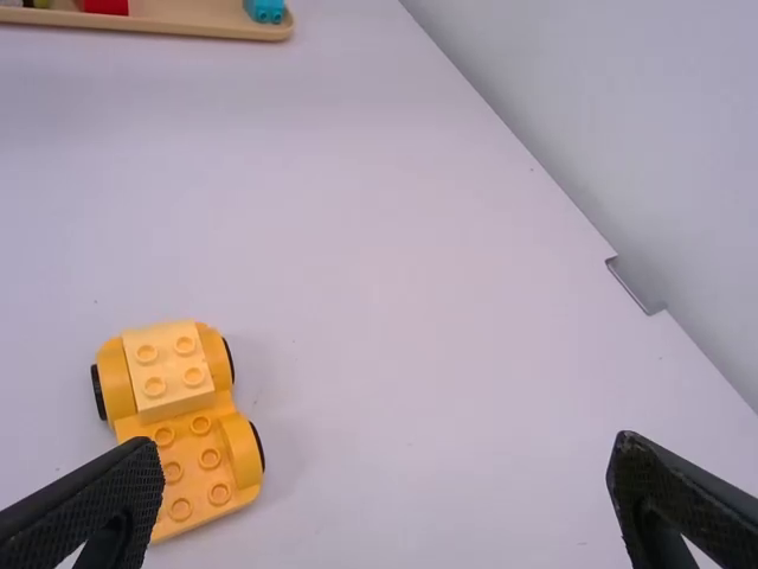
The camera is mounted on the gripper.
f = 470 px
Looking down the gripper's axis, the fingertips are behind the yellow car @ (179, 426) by 3.6 in.
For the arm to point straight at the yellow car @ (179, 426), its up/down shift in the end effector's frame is 2.9 in down.
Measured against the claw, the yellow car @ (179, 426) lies left.
